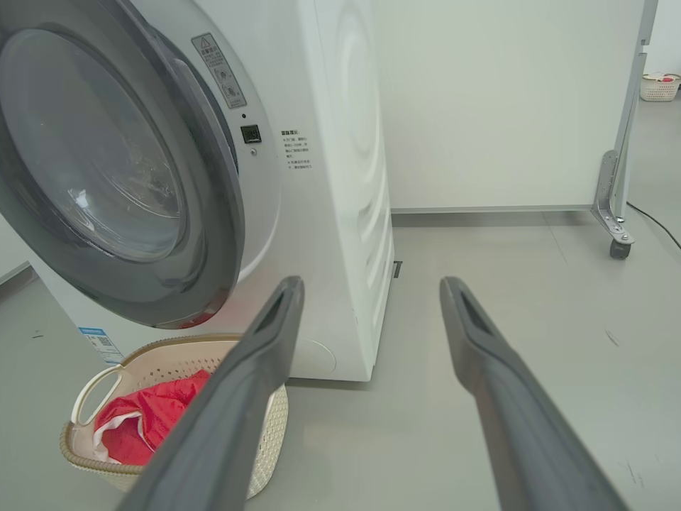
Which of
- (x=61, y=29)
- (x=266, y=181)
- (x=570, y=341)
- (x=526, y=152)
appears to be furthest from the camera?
(x=526, y=152)

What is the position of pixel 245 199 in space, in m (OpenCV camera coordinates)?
(-0.144, -0.083, 0.541)

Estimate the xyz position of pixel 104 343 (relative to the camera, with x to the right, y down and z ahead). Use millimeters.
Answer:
(-535, 199, 789)

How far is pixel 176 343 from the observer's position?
2.209 feet

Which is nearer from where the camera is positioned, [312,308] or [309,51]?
[309,51]

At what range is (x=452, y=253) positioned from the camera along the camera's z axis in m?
1.105

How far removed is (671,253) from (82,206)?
4.563 ft

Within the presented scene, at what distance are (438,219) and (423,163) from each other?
0.285 m

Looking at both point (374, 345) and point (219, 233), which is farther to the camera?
point (374, 345)

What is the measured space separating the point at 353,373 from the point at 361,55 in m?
0.611

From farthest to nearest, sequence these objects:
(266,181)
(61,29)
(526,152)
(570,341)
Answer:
(526,152)
(570,341)
(266,181)
(61,29)

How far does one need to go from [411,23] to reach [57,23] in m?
0.813

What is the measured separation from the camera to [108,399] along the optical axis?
60.0 cm

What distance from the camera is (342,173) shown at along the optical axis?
1.729 ft

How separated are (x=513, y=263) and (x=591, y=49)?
1.874ft

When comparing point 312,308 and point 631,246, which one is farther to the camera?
point 631,246

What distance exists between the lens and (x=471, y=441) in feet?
1.854

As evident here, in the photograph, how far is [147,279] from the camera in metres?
0.544

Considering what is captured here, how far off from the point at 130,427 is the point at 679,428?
942 millimetres

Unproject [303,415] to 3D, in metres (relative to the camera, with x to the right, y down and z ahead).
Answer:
(-0.074, 0.318, 0.670)

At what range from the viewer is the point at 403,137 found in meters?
1.086

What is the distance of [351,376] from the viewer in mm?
675

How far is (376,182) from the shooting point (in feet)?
2.666
